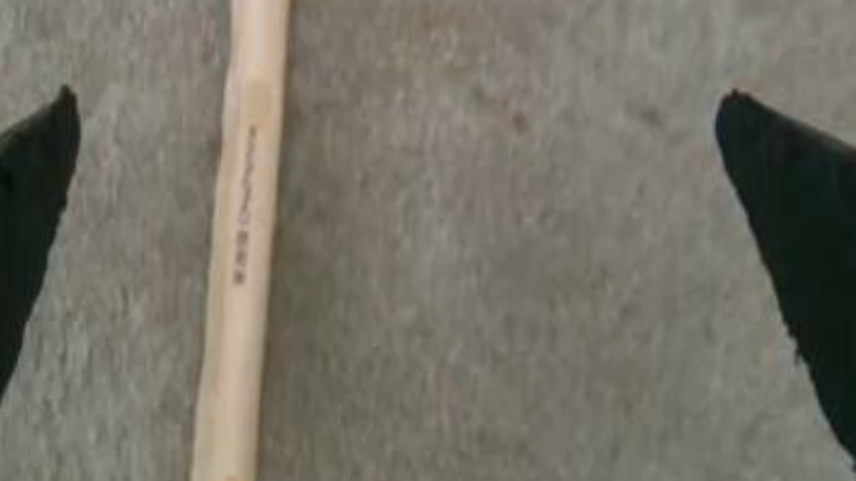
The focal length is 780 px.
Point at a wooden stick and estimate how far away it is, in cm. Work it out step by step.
Location: (254, 192)
Edges: (221, 134), (282, 138)
Span in the image = √((282 − 221)² + (138 − 134)²) = 61 px
True span ≈ 1.9 cm
Depth = focal length × true span / span in the image = 780 × 1.9 / 61 = 24.3 cm
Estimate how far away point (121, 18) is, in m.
0.256
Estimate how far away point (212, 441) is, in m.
0.227
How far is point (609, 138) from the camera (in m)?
0.249
